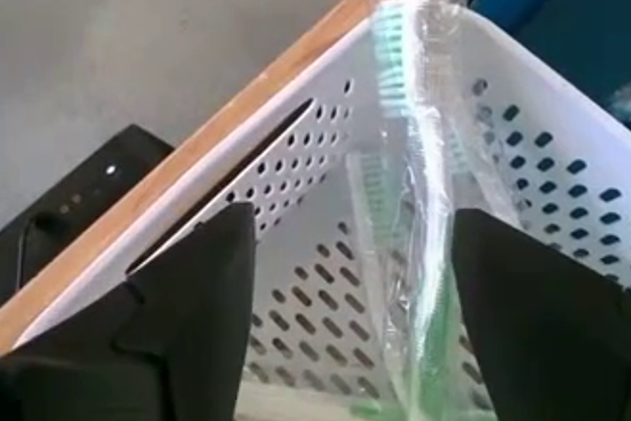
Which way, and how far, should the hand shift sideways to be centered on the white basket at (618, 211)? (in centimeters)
Something like 7.3 cm to the right.

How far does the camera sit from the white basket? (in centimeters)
The white basket sits about 16.2 cm away.

